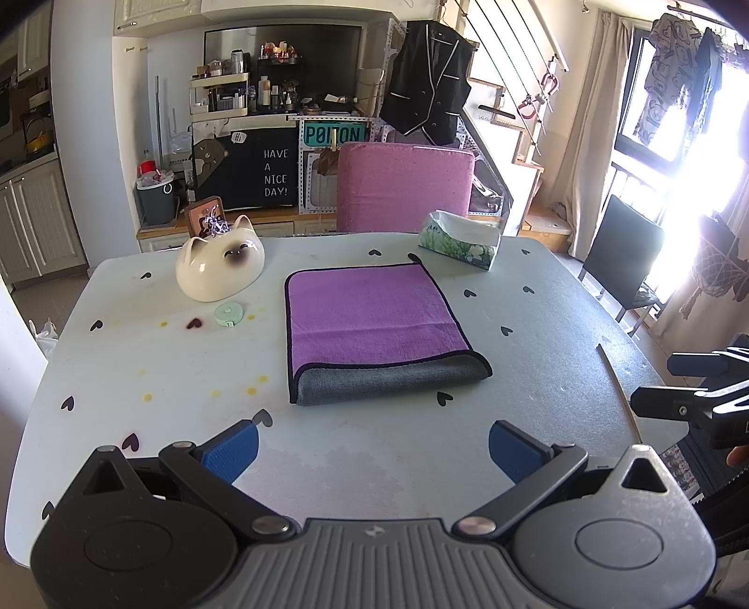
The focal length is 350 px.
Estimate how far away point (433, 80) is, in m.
1.416
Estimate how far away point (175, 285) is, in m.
0.604
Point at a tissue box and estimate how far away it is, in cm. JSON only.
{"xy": [464, 240], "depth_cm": 71.4}
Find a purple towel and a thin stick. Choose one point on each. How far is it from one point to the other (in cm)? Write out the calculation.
Purple towel: pixel (368, 330), depth ~ 56.4 cm
Thin stick: pixel (620, 389), depth ~ 52.6 cm
Gap in the image plane ~ 48.0 cm
Depth gap = 56.4 - 52.6 = 3.8 cm
Straight-line distance = sqrt(gap in the image plane**2 + depth gap**2) = sqrt(48.0**2 + 3.8**2) = 48.2 cm
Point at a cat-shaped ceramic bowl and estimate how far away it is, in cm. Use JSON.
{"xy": [216, 267], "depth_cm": 54.6}
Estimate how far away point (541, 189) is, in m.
2.627
